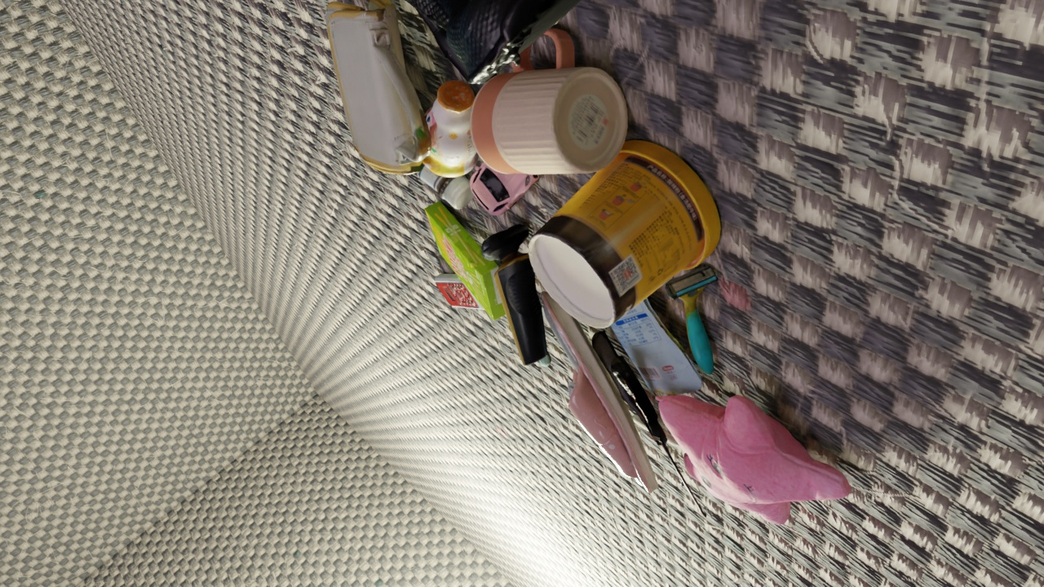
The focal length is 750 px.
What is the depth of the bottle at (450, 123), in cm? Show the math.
Edge pixels: (450, 80), (450, 177)
Physical span parallel to the image plane ≈ 9.8 cm
Span in the image = 177 − 80 = 97 px
Depth = focal length × physical span ÷ span in the image = 750 × 9.8 ÷ 97 = 75.8 cm
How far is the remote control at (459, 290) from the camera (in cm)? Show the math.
Edge pixels: (441, 273), (469, 308)
Physical span parallel to the image plane ≈ 6.4 cm
Span in the image = √((469 − 441)² + (308 − 273)²) = 45 px
Depth = focal length × physical span ÷ span in the image = 750 × 6.4 ÷ 45 = 106.7 cm
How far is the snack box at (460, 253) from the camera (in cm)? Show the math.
Edge pixels: (424, 209), (504, 313)
Physical span parallel to the image plane ≈ 16.6 cm
Span in the image = √((504 − 424)² + (313 − 209)²) = 131 px
Depth = focal length × physical span ÷ span in the image = 750 × 16.6 ÷ 131 = 95.0 cm
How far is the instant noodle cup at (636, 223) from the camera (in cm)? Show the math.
Edge pixels: (560, 306), (695, 171)
Physical span parallel to the image plane ≈ 15.3 cm
Span in the image = √((695 − 560)² + (306 − 171)²) = 191 px
Depth = focal length × physical span ÷ span in the image = 750 × 15.3 ÷ 191 = 60.1 cm
